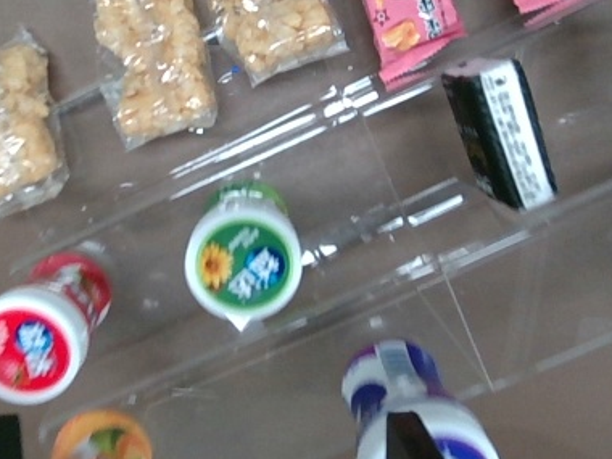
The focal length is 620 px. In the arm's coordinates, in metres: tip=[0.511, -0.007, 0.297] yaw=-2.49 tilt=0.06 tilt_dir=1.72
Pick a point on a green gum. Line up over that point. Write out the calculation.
Green gum: pixel (243, 256)
Where the gripper would land: (237, 266)
Offset right in the image ≈ 0.003 m
Offset up in the image ≈ 0.004 m
Image right, in the arm's axes = (cos(yaw), sin(yaw)) = (cos(-2.49), sin(-2.49)) = (-0.795, -0.606)
Image up, in the arm's axes = (-sin(yaw), cos(yaw)) = (0.606, -0.795)
Move = offset right × image right + offset up × image up = 0.003 × (-0.795, -0.606) + 0.004 × (0.606, -0.795) = (0.000, -0.005) m
Goal = tip + move = (0.511, -0.007) + (0.000, -0.005) = (0.511, -0.012) m
Distance to move = √(0.000² + (-0.005)²) = 0.005 m
Lined up before moving (within 0.02 m)? 0.005 < 0.02, so yes
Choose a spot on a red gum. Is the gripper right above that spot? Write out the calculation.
Red gum: pixel (33, 339)
Where the gripper would land: (237, 266)
Offset right in the image ≈ -0.099 m
Offset up in the image ≈ -0.034 m
Image right, in the arm's axes = (cos(yaw), sin(yaw)) = (cos(-2.49), sin(-2.49)) = (-0.795, -0.606)
Image up, in the arm's axes = (-sin(yaw), cos(yaw)) = (0.606, -0.795)
Move = offset right × image right + offset up × image up = -0.099 × (-0.795, -0.606) + (-0.034) × (0.606, -0.795) = (0.058, 0.087) m
Goal = tip + move = (0.511, -0.007) + (0.058, 0.087) = (0.569, 0.080) m
Distance to move = √(0.058² + 0.087²) = 0.105 m
Lined up (within 0.02 m)? 0.105 ≥ 0.02, so no
